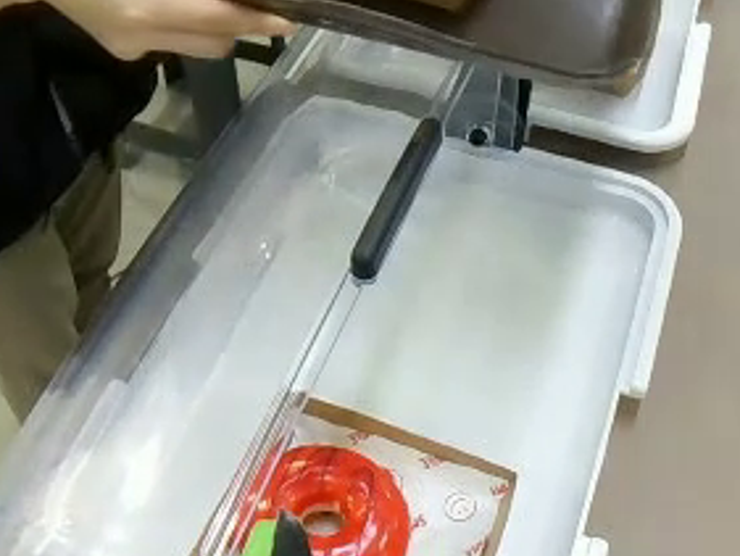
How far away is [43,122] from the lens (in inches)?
29.13

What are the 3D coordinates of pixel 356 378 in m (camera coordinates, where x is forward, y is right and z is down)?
(0.583, -0.009, 0.061)

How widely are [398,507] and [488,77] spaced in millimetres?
298

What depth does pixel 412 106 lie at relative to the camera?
2.344 ft

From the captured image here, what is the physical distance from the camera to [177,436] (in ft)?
1.825

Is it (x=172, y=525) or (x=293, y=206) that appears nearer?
(x=172, y=525)

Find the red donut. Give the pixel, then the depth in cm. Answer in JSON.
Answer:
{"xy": [335, 517], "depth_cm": 49.7}

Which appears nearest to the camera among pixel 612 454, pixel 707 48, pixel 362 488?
pixel 362 488

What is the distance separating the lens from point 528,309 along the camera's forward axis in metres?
0.613

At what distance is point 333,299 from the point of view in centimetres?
60.7

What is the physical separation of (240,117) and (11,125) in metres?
0.185

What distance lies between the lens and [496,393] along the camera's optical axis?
574mm

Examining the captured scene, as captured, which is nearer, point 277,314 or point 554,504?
point 554,504

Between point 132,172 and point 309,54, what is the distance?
127.3cm

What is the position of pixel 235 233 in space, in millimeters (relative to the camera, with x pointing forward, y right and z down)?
(651, -93, -30)

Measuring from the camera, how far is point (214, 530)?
500 millimetres

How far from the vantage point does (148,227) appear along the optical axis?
1845 millimetres

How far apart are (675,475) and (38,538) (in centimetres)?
36.7
